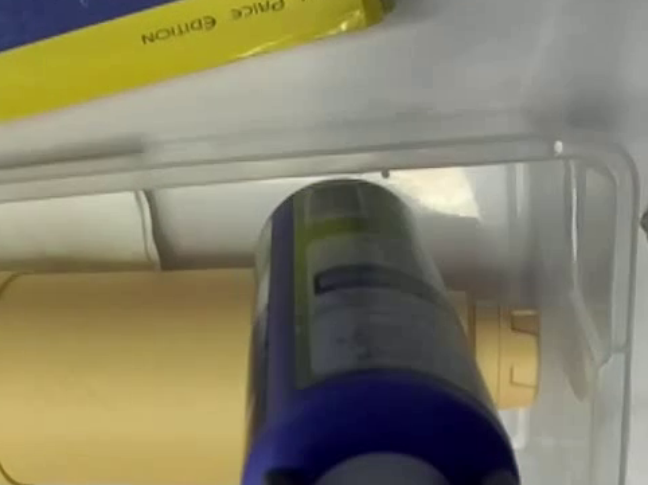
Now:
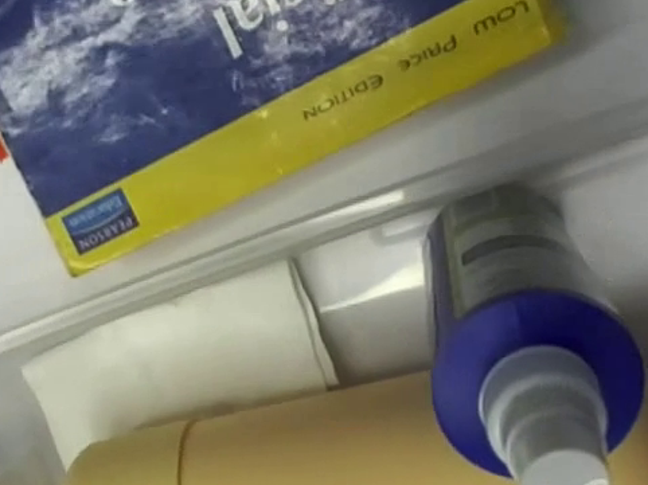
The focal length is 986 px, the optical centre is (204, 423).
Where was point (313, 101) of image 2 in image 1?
[152, 28]
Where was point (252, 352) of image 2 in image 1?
[88, 230]
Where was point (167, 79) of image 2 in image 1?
out of view
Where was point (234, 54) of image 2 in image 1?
out of view
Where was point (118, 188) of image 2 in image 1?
out of view
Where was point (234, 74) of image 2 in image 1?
out of view
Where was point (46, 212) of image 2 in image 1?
out of view
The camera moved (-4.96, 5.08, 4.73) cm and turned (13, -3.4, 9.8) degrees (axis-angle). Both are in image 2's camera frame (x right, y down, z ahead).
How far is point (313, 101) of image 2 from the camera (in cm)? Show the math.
In image 1: (152, 28)
Lens distortion: small
Without the rotation = (152, 28) rotated by (-13, 3.4, -9.8) degrees = (168, 278)
Disparity in y = 278 - 101 = 177 px
Pixels from centre = 278 - 423 = -145 px
Depth = (focal length * move down - pixels from centre * move ahead) / disparity = (986 * 5.08 - (-145) * 4.73) / 177 = (5008.88 - (-685.85)) / 177 = 5694.73 / 177 = 32.2 cm
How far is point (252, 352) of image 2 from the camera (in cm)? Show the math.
In image 1: (88, 230)
Lens distortion: small
Without the rotation = (88, 230) rotated by (-13, 3.4, -9.8) degrees = (137, 473)
Disparity in y = 473 - 352 = 121 px
Pixels from centre = 473 - 423 = 50 px
Depth = (focal length * move down - pixels from centre * move ahead) / disparity = (986 * 5.08 - 50 * 4.73) / 121 = (5008.88 - 236.5) / 121 = 4772.38 / 121 = 39.4 cm
